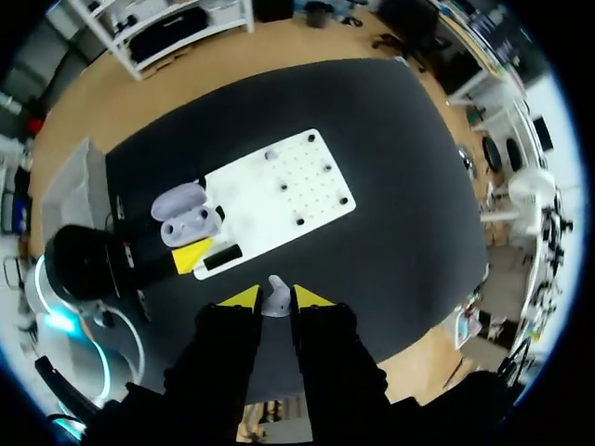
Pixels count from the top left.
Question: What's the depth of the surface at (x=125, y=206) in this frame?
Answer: 31.4 centimetres.

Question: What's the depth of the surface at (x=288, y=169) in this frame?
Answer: 31.8 centimetres.

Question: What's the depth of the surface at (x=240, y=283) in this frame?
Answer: 30.8 centimetres.

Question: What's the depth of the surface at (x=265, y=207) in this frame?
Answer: 31.3 centimetres.

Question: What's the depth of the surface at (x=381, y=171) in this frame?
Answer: 32.7 centimetres.

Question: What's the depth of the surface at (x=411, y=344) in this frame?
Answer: 30.4 centimetres.

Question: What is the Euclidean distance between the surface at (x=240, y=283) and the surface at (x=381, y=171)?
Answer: 32.0 centimetres.

